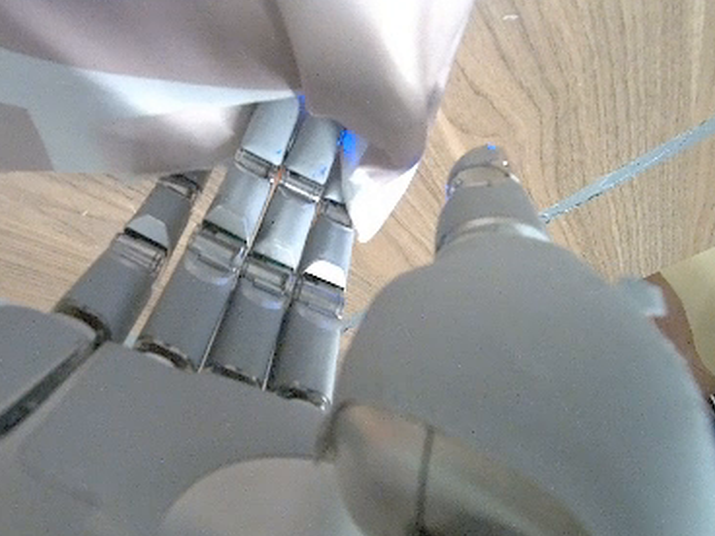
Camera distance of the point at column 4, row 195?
Approx. 6.5 inches.
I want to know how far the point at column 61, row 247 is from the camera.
Approx. 7.8 inches.
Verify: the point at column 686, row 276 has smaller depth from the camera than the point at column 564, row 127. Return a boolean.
False
